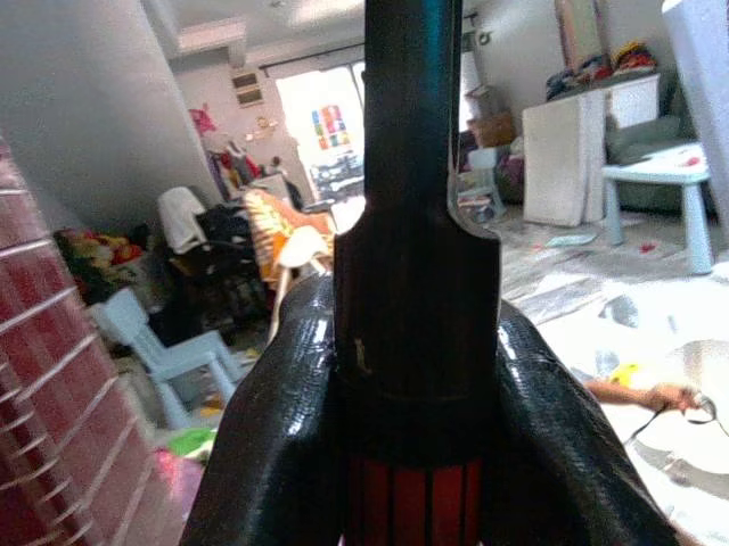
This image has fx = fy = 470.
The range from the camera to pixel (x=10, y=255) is 39cm.
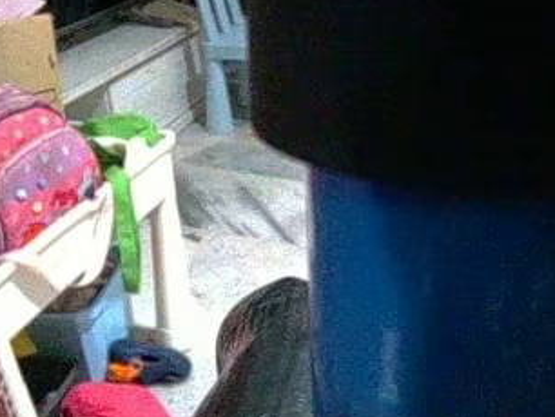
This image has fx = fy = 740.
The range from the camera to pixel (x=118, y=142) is 109cm.
